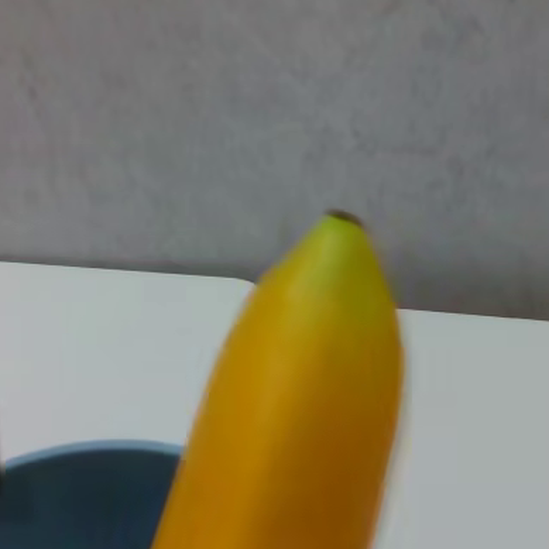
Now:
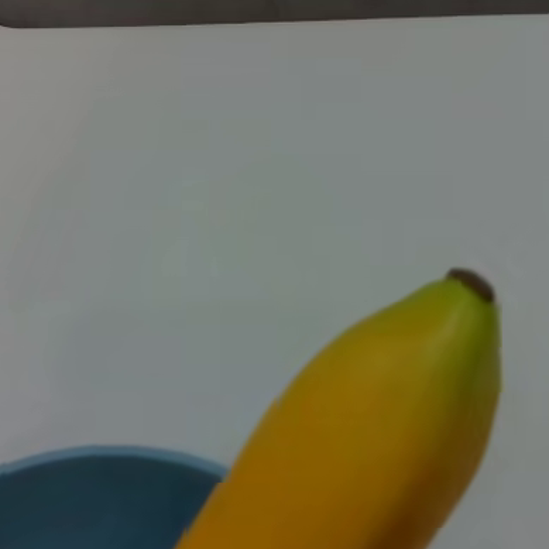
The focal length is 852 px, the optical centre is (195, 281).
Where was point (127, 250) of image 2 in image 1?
[410, 492]
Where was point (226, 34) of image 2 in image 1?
[485, 319]
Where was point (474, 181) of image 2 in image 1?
out of view
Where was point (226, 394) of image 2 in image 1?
out of view
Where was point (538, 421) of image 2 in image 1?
out of view
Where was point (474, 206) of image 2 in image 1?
out of view
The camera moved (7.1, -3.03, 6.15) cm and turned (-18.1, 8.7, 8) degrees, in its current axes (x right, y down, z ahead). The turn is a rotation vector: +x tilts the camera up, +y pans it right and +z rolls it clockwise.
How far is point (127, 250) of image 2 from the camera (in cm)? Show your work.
Same point in image 1: (410, 492)
Lens distortion: small
Without the rotation = (410, 492) rotated by (18.1, -8.7, -8) degrees = (280, 196)
Shift in x = 280 - 127 = 153 px
Pixels from centre = 280 - 195 = 85 px
Depth = (focal length * move right - pixels from centre * move ahead) / shift = (852 * 7.1 - 85 * 6.15) / 153 = (6049.2 - 522.75) / 153 = 5526.45 / 153 = 36.1 cm
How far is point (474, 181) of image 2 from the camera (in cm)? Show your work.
Same point in image 1: out of view, so can't triangulate
Depth by eye ≈ 35.0 cm
